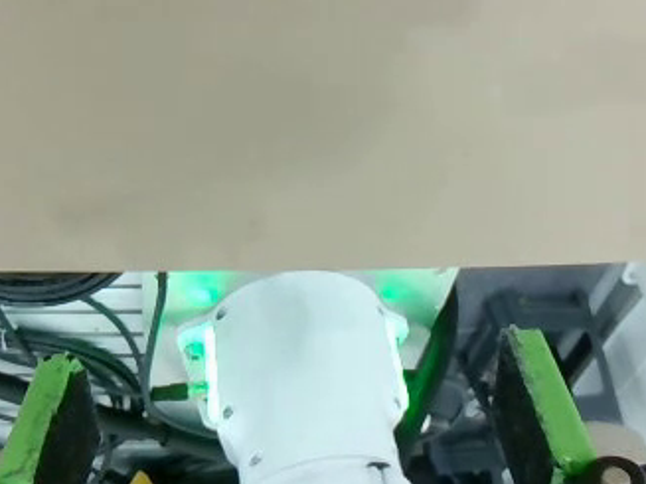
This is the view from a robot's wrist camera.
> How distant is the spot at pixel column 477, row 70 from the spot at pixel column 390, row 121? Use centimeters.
3.6 cm
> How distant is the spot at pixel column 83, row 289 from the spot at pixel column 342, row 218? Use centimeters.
26.8 cm
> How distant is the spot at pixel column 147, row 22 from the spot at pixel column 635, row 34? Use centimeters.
16.8 cm
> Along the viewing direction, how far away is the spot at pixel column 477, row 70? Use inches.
9.4 in
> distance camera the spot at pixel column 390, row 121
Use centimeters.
25.0 cm
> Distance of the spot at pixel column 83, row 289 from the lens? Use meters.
0.479 m
